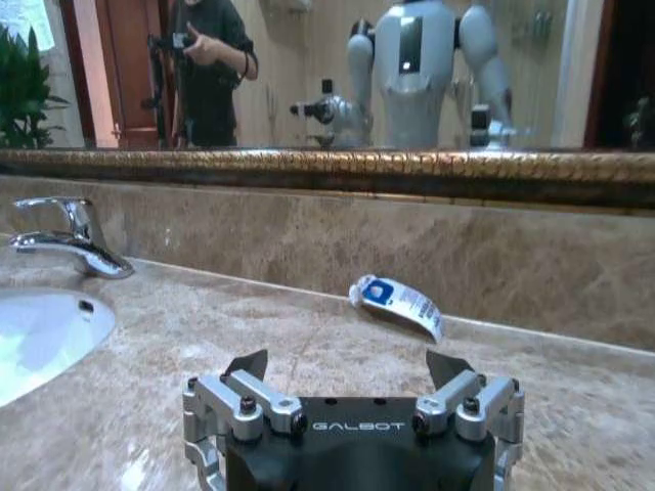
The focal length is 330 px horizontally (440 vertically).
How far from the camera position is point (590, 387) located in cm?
35.5

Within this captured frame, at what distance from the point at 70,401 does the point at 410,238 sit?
441 mm

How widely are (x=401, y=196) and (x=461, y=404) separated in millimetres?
365

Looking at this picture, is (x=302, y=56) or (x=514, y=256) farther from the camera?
(x=302, y=56)

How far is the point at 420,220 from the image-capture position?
47.5 centimetres

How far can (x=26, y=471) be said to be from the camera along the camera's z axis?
289mm

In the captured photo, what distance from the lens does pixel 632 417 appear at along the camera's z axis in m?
0.318

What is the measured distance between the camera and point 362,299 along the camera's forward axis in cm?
48.3

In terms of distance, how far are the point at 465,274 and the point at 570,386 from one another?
0.508 ft

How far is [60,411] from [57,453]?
57 millimetres

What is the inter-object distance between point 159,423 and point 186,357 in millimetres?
99

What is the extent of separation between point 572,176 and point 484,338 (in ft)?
0.585

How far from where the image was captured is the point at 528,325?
444mm

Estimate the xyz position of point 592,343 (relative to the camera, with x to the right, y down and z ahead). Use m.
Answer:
(0.332, 0.086, 0.418)

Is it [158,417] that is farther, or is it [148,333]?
[148,333]

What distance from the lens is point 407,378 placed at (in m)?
0.377

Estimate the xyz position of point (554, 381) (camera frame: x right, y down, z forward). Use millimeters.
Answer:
(246, 106, 363)

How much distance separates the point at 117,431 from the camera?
32.4 centimetres

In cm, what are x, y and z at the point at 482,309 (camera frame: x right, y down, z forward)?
(21.3, 6.0, 46.4)

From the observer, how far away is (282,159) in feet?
1.721

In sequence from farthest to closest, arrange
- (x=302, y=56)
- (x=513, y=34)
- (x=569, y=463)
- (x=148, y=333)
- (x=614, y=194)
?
(x=302, y=56)
(x=513, y=34)
(x=148, y=333)
(x=614, y=194)
(x=569, y=463)

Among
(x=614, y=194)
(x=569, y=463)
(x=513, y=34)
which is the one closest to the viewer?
(x=569, y=463)

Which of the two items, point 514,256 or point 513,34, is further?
point 513,34
